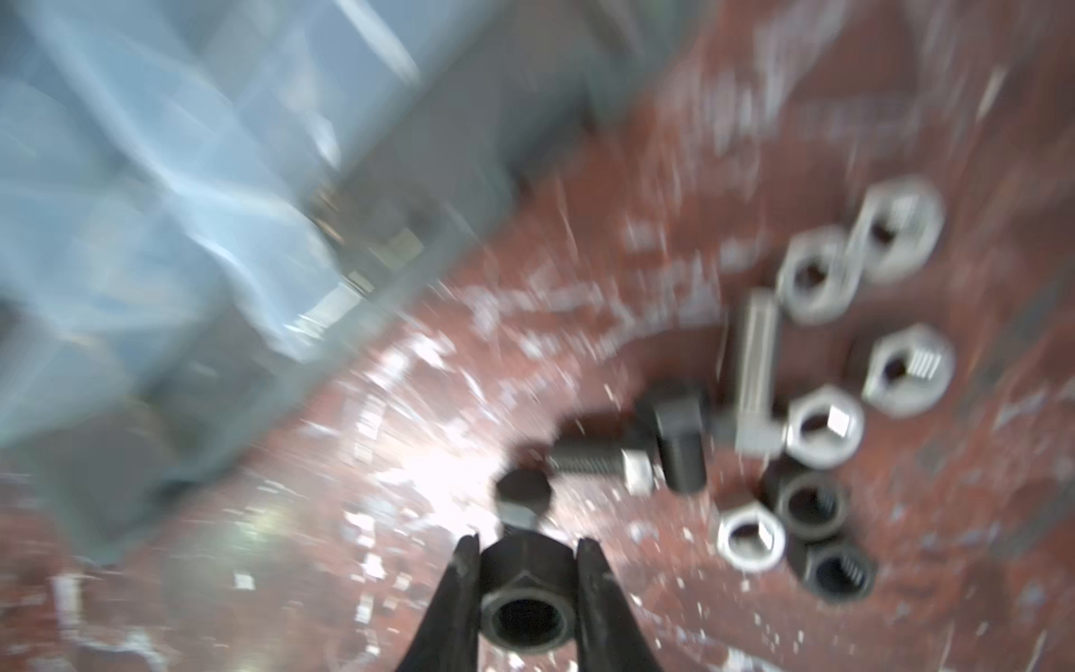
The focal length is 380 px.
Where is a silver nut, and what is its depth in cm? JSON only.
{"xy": [826, 418], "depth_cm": 13.7}
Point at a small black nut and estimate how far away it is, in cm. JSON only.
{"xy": [834, 568], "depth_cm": 14.3}
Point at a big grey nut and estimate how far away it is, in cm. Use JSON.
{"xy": [748, 537], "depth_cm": 15.0}
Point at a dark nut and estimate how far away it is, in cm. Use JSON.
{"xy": [528, 565], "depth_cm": 7.9}
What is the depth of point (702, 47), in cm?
13.1
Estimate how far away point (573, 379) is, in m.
0.158
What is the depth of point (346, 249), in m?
0.165
